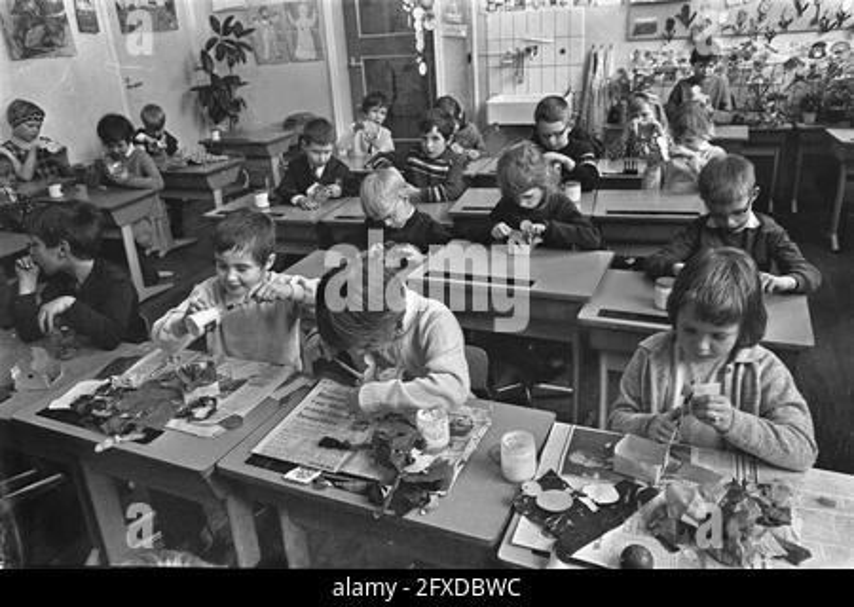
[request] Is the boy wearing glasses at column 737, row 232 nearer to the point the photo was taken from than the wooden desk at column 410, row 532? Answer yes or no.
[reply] no
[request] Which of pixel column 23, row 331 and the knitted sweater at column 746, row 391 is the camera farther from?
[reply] pixel column 23, row 331
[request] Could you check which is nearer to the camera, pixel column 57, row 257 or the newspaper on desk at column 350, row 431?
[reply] the newspaper on desk at column 350, row 431
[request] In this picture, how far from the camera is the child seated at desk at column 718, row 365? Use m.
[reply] 1.778 m
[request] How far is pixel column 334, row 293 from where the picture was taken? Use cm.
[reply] 175.6 cm
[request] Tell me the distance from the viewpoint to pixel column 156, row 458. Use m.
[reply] 1.803 m
